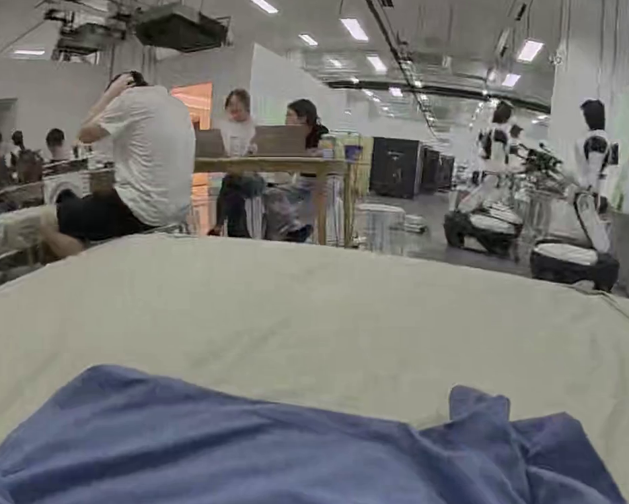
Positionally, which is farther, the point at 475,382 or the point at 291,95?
the point at 291,95

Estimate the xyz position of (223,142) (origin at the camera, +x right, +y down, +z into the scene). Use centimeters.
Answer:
(-59.4, -71.9, 243.2)

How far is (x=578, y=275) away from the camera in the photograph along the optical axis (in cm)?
238.6

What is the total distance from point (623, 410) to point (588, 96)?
6.04 metres

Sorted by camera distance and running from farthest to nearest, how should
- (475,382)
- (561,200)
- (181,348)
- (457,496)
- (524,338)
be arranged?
1. (561,200)
2. (524,338)
3. (181,348)
4. (475,382)
5. (457,496)

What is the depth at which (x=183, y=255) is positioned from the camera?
105.0cm

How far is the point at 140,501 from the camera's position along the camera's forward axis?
0.785ft

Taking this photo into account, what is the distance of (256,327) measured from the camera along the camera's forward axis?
0.58m

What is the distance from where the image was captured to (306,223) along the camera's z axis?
107.38 inches

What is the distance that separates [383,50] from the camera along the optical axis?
25.493ft

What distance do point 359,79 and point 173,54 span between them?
3976 millimetres

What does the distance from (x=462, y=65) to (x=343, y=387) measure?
869.2 cm

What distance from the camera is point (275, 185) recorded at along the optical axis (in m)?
2.90

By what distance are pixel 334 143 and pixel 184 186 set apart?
3.225 feet

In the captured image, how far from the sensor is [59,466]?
26.7 centimetres

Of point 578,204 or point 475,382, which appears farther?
point 578,204

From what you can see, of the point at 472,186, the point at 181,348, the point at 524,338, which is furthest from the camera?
the point at 472,186

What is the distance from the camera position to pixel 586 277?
2.36 meters

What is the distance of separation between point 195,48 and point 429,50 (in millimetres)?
4737

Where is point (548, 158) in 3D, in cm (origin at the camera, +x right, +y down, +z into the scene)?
(161.3, -76.5, 239.4)

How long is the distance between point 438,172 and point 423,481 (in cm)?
821.0

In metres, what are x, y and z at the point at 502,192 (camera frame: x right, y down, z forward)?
(1.811, -0.671, 3.512)

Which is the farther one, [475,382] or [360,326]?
[360,326]
